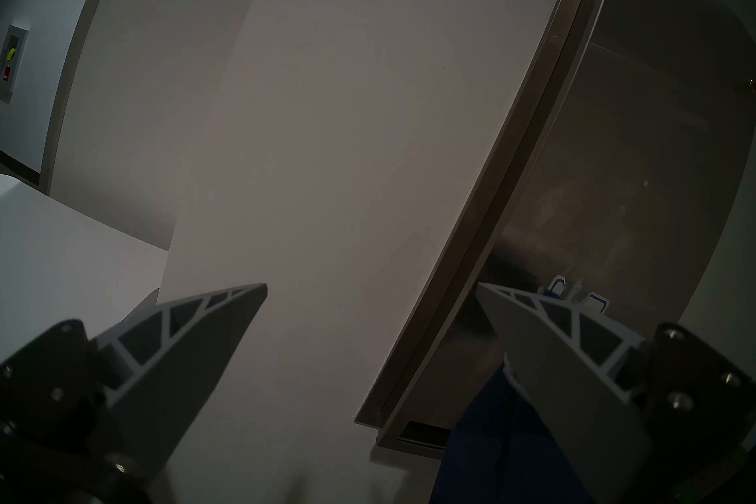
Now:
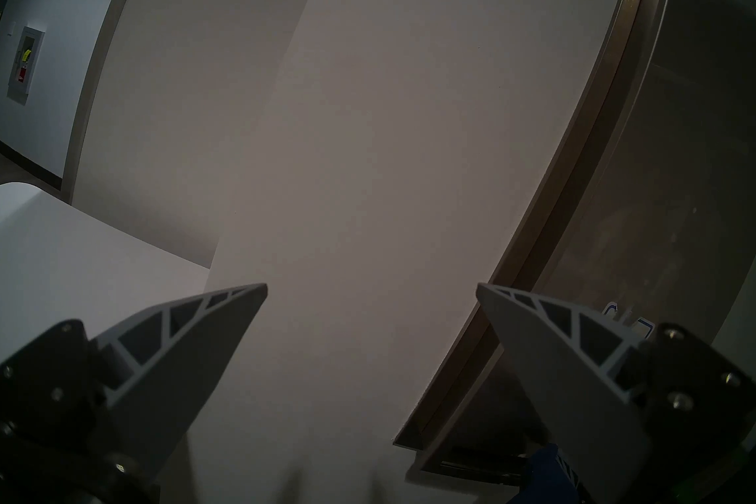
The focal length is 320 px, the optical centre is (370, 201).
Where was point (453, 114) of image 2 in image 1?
[399, 96]
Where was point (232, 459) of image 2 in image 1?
[200, 440]
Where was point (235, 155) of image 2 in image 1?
[204, 144]
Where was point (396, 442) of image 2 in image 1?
[357, 420]
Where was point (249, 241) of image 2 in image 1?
[207, 221]
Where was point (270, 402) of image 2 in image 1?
[233, 381]
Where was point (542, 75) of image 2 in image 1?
[486, 57]
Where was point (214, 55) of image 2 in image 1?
[183, 47]
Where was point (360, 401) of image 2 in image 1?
[320, 378]
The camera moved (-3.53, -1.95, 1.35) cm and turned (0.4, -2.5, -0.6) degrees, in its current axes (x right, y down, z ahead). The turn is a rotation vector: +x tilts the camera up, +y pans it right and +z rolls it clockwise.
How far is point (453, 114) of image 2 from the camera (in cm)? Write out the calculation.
In image 1: (399, 96)
Lens distortion: small
With the camera's turn undone = (399, 96) rotated by (-0.4, 2.5, 0.6) degrees = (414, 98)
Shift in x = 414 − 453 = -39 px
Pixels from centre = 414 − 370 = 44 px
Depth = (focal length × move right − pixels from centre × move ahead) / shift = (320 × (-3.53) − 44 × 1.35) / (-39) = (-1129.6 − 59.4) / (-39) = -1189 / (-39) = 30.5 cm
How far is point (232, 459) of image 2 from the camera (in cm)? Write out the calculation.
In image 1: (200, 440)
Lens distortion: too large to triangulate
Estimated depth ≈ 38.5 cm
